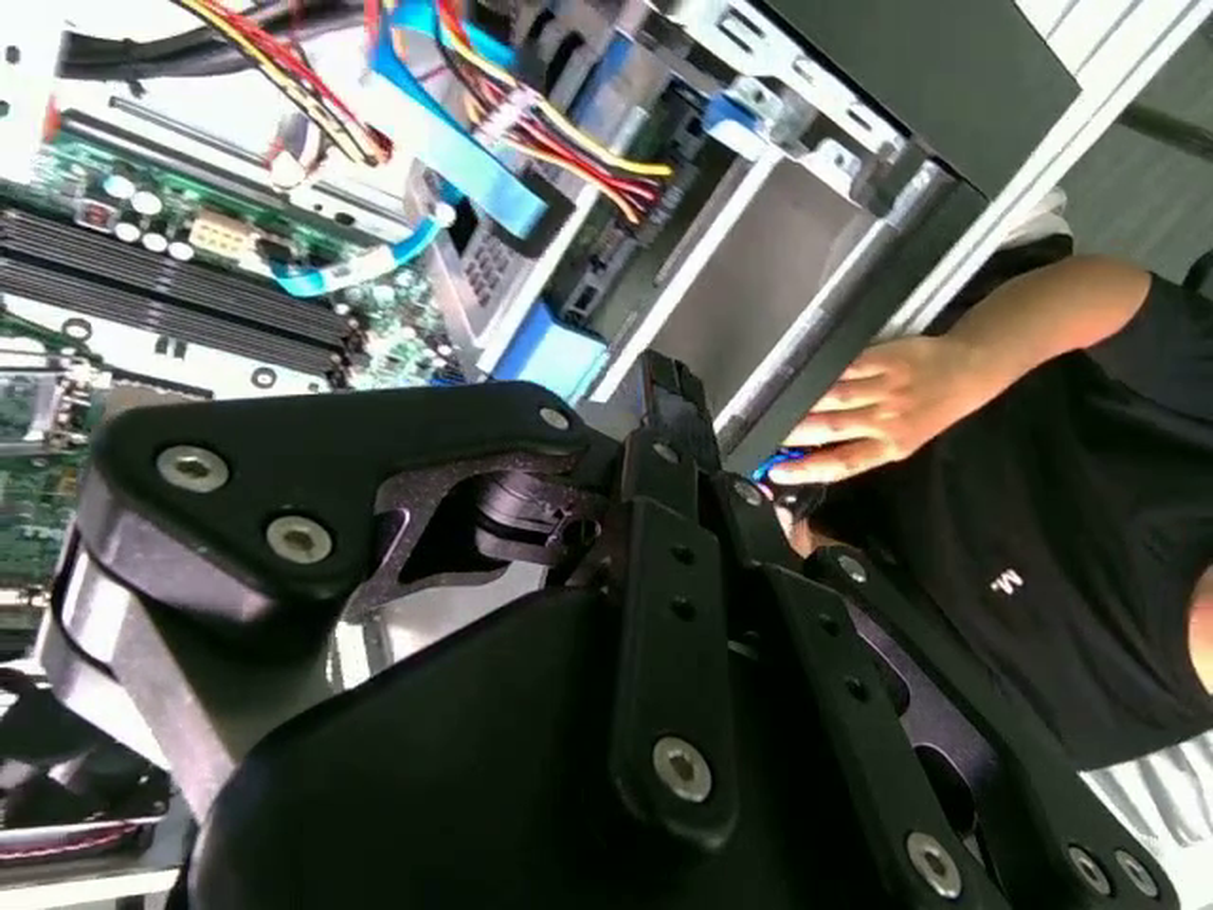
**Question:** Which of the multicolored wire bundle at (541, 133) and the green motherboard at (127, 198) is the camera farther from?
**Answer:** the green motherboard

